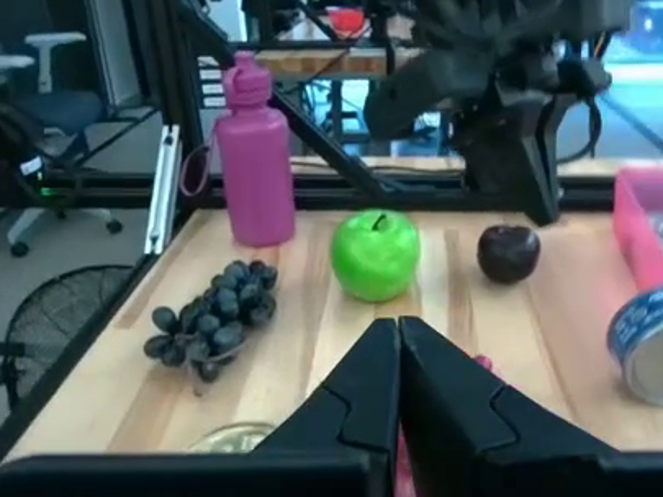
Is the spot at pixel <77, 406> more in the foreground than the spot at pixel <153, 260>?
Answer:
Yes
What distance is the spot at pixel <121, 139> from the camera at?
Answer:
324.8cm
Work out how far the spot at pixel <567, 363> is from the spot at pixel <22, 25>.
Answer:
329.1cm
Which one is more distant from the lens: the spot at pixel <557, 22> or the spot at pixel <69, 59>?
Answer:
The spot at pixel <69, 59>
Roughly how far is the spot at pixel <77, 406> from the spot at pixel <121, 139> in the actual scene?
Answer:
314.5cm
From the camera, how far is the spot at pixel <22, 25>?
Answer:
285.6cm
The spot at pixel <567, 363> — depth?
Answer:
39.9cm
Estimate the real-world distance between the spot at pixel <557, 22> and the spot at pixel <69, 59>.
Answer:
352.2cm
